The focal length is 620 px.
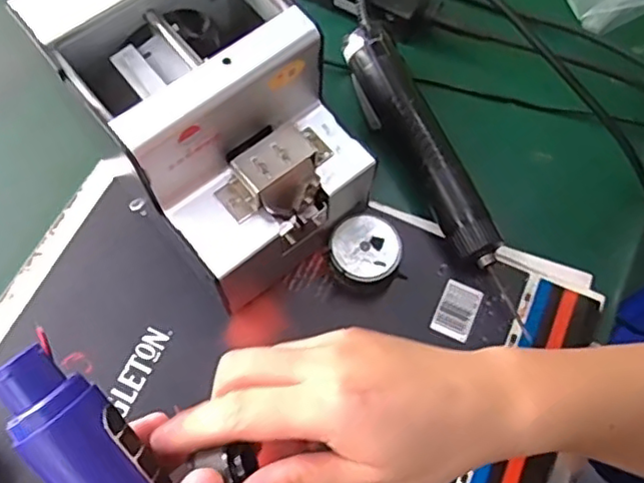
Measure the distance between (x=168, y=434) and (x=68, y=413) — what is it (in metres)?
0.04

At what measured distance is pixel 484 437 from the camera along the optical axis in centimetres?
28.3

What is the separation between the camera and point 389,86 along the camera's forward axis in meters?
0.46

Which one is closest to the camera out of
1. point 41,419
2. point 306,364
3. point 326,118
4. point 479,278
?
point 41,419

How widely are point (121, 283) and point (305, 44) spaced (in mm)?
212

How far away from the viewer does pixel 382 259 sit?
16.33 inches

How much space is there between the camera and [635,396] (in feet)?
1.03

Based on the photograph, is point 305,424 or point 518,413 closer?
point 305,424

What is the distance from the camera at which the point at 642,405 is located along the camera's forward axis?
1.038 ft

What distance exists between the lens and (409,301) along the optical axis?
1.422ft

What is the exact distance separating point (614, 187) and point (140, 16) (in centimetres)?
35.5

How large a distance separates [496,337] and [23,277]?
0.33 m

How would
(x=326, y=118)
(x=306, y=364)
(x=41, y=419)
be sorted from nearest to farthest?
1. (x=41, y=419)
2. (x=306, y=364)
3. (x=326, y=118)

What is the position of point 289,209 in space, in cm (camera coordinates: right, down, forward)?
(-1.9, -1.9, 37.3)

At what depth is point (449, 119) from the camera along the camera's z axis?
0.53 m

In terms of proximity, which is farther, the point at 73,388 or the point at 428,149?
the point at 428,149

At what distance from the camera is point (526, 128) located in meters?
0.49

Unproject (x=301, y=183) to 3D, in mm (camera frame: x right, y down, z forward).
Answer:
(-12, -34, 371)

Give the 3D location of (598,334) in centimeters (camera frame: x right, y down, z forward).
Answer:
(18.9, 6.3, 42.5)

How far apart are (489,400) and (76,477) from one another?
0.19 m

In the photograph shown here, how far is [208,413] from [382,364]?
0.08m

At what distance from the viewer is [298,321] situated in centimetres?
42.4

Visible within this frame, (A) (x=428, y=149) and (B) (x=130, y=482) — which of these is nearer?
(B) (x=130, y=482)
